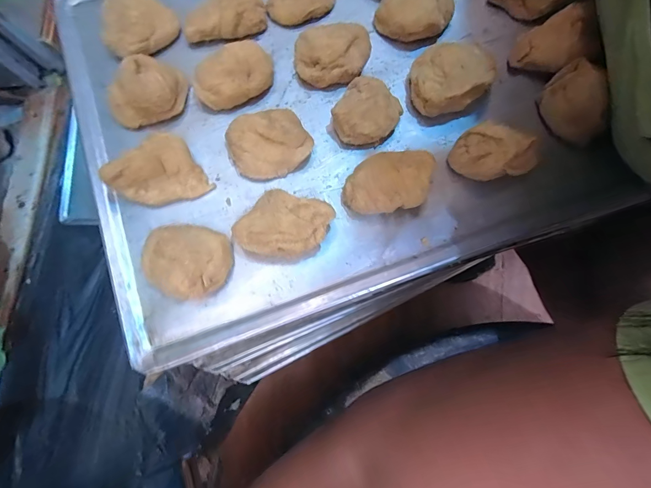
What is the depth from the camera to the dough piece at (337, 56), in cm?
27.7
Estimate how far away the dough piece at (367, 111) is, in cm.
26.1
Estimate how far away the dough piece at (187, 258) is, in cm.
22.6
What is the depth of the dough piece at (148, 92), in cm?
25.6
